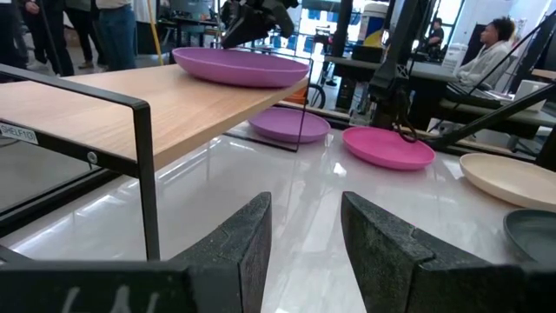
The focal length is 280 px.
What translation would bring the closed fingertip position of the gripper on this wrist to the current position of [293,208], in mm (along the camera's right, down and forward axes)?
(8, 50, 289)

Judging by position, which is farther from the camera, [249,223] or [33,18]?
[33,18]

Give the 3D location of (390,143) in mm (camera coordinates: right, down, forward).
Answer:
(265, -39, 675)

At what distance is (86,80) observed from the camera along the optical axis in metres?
0.294

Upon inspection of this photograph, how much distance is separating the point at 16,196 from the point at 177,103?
248 mm

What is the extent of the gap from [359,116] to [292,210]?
0.480m

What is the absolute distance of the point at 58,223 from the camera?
0.312 metres

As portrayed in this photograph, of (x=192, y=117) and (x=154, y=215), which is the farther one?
(x=192, y=117)

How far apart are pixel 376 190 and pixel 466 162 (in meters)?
0.253

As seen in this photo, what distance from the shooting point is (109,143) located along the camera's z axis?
0.581ft

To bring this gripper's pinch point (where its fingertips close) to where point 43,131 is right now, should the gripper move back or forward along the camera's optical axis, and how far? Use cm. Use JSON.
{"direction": "forward", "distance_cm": 7.0}

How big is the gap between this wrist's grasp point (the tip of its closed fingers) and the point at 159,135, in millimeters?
135

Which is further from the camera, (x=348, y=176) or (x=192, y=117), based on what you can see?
(x=348, y=176)

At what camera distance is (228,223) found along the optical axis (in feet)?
0.258

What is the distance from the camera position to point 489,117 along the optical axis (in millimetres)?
641

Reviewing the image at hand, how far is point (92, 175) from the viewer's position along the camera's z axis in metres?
0.390

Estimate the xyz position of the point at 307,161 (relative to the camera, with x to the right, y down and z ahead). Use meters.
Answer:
(0.053, 0.004, 0.545)

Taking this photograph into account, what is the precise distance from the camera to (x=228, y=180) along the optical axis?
443 millimetres

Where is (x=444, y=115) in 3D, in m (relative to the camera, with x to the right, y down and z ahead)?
(0.579, -0.155, 0.985)

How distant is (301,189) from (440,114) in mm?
789

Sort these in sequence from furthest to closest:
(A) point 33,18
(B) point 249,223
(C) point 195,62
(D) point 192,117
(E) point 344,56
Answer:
(A) point 33,18 > (E) point 344,56 > (C) point 195,62 > (D) point 192,117 > (B) point 249,223

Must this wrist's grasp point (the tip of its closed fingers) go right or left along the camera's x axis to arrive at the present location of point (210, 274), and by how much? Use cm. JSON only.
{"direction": "left", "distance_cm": 2.1}

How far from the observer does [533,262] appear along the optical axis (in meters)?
0.333

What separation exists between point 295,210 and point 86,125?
27.0 cm

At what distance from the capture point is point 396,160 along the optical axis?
53.6 centimetres

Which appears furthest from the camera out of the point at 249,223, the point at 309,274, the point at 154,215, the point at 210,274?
the point at 309,274

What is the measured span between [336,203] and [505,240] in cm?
23.9
